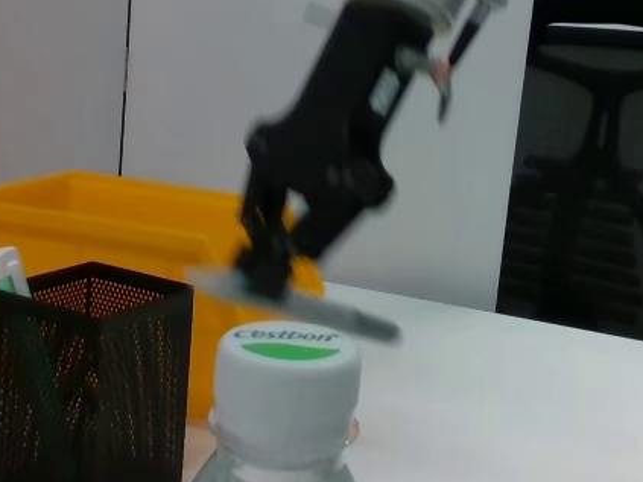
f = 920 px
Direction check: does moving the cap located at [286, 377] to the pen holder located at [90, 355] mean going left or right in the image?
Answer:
left
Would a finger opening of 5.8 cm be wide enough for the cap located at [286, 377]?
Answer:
yep
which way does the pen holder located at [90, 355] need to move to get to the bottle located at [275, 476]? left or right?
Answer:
right
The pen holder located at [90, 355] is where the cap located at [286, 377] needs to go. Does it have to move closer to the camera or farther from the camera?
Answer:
farther
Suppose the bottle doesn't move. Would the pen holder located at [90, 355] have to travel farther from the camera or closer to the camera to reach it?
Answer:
closer
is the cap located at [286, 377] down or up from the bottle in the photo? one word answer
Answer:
up
